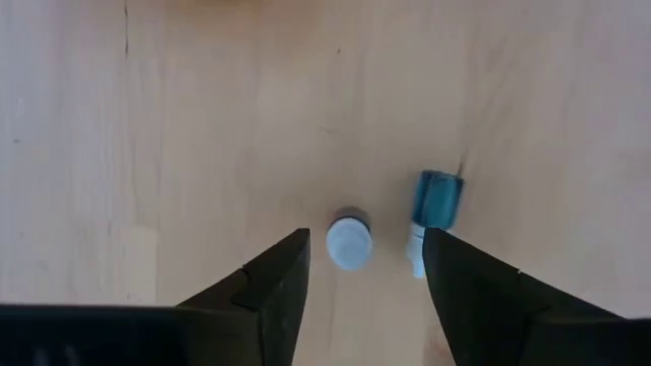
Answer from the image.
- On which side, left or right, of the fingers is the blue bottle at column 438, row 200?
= right
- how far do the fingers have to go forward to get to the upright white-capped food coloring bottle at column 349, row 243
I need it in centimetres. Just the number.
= 0.8
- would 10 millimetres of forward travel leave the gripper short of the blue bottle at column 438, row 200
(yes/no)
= Yes.
